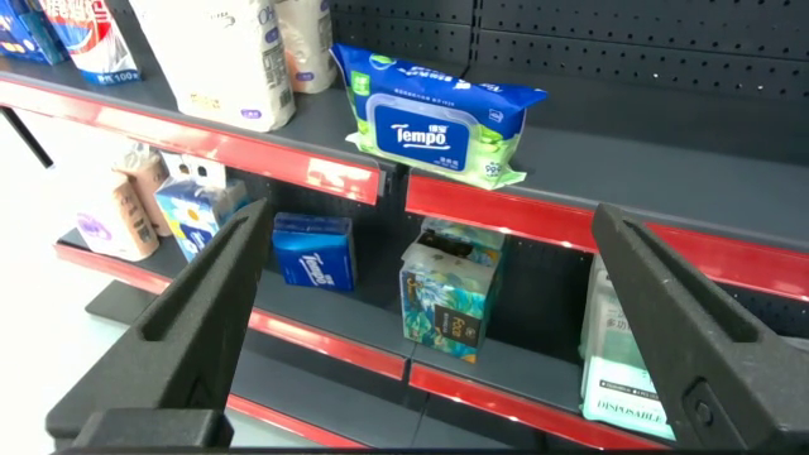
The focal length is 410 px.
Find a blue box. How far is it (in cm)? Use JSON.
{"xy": [312, 242], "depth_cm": 66.6}
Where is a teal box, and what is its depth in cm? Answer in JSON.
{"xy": [445, 282], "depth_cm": 55.2}
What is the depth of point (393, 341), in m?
0.668
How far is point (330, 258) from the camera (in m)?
0.680
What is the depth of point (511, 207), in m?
0.392
